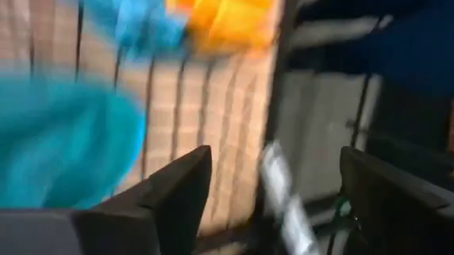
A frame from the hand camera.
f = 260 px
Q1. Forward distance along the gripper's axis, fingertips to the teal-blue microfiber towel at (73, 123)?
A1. about 9.9 cm

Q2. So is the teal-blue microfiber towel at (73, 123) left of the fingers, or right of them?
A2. left

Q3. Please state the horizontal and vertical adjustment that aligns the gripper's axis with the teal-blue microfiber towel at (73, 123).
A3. left by 16.2 cm and down by 2.4 cm

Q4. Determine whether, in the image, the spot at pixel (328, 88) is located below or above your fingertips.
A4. above

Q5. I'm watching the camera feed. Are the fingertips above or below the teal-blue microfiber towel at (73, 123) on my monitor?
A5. below

